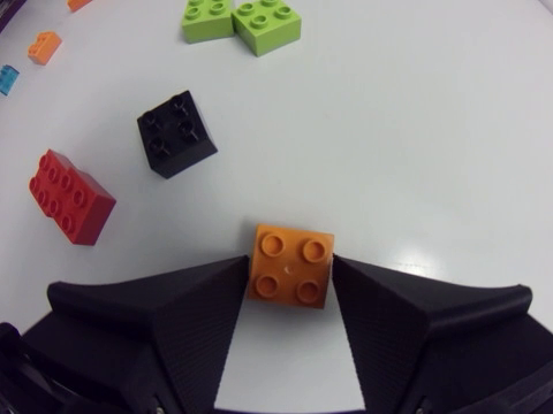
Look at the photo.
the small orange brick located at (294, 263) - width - 0.031 meters
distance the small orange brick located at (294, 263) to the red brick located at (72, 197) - 0.120 meters
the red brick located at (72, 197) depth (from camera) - 0.102 meters
